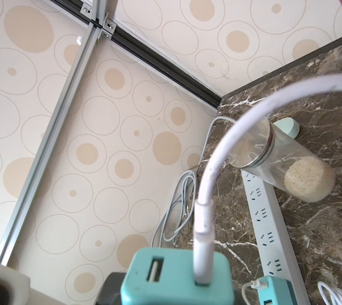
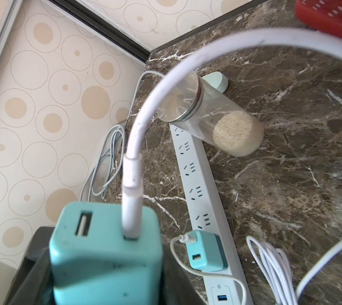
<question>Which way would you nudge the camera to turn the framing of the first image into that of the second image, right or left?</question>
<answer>Right</answer>
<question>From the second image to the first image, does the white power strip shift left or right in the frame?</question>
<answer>Right</answer>
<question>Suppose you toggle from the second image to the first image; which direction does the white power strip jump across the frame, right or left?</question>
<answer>Right</answer>
